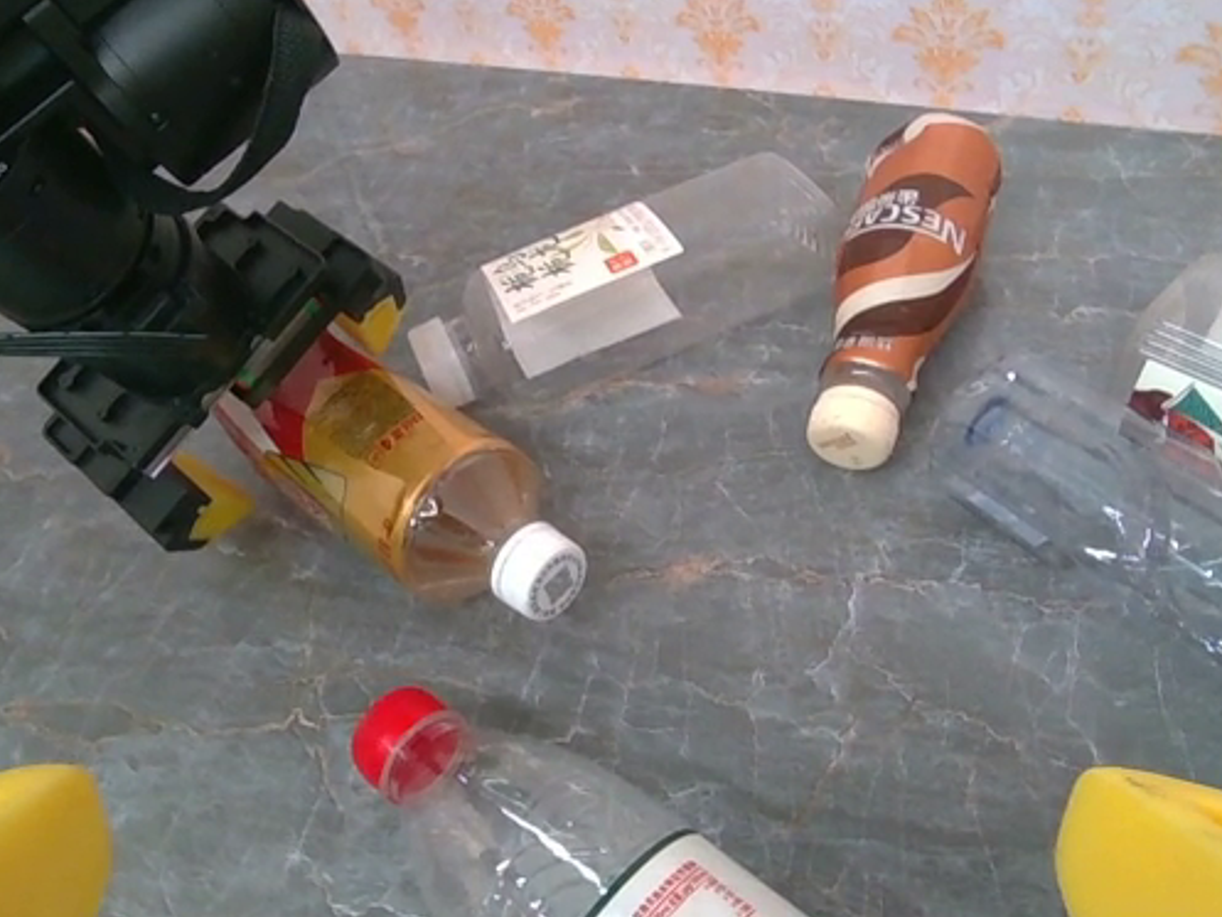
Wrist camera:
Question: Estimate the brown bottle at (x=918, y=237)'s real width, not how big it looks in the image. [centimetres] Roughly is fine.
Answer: about 5 cm

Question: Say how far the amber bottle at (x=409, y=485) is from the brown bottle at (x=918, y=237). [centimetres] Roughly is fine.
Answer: about 22 cm

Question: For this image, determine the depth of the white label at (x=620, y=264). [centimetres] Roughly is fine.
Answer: about 41 cm

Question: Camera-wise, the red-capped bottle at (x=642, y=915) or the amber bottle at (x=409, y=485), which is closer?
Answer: the red-capped bottle

